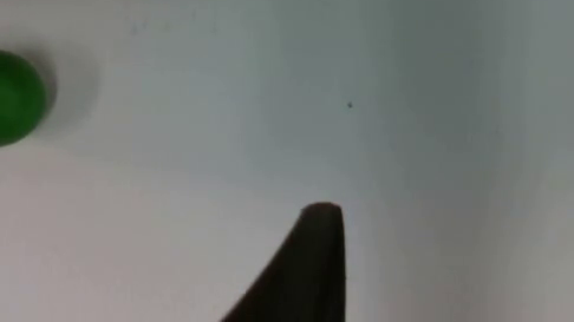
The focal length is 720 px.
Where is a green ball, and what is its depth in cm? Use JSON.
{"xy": [21, 89], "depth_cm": 31.7}
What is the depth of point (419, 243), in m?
0.341
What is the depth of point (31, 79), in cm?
32.3
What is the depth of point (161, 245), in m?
0.336
